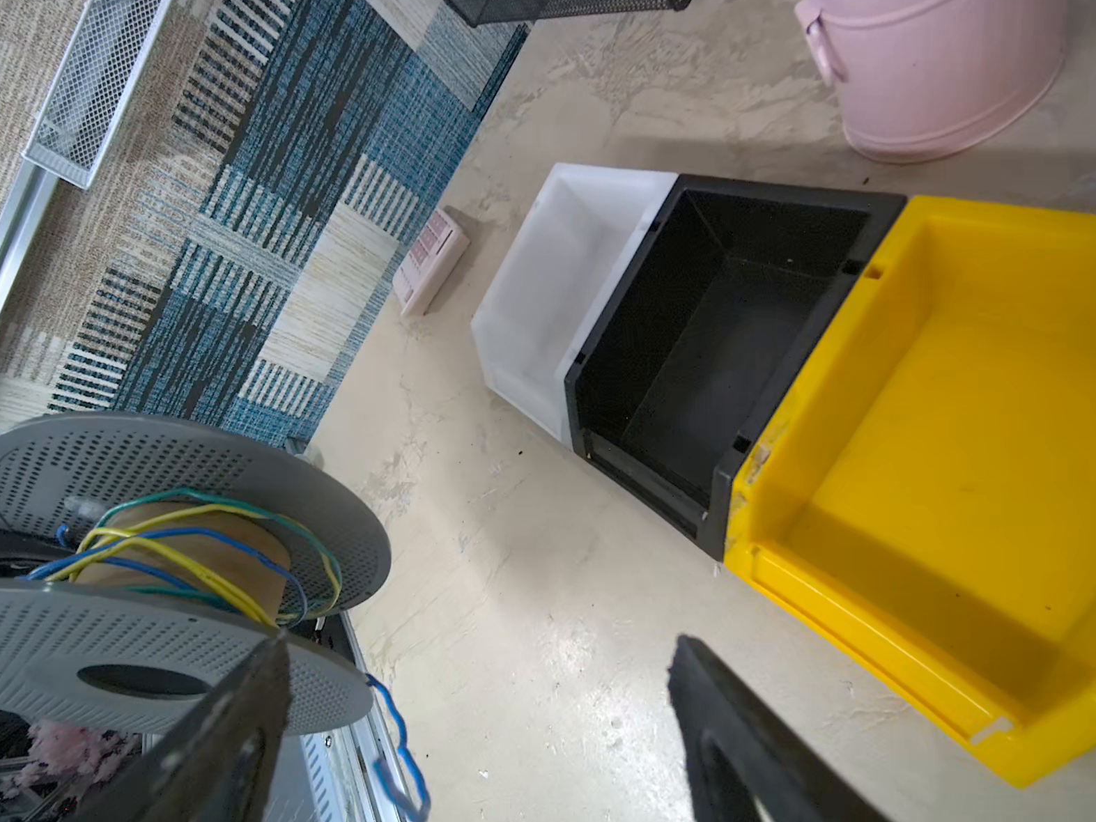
would the yellow bin at (945, 503) travel farther from the camera or closer to it on its way to the white bin at (596, 207)?
Answer:
Farther
Seen from the wrist camera, is moving the yellow bin at (945, 503) toward the white bin at (596, 207) a move to the right or to the left?
Answer:
Left
Is a gripper opening of 20 cm too small to fit around the black bin at (750, 262)?
Answer:
No
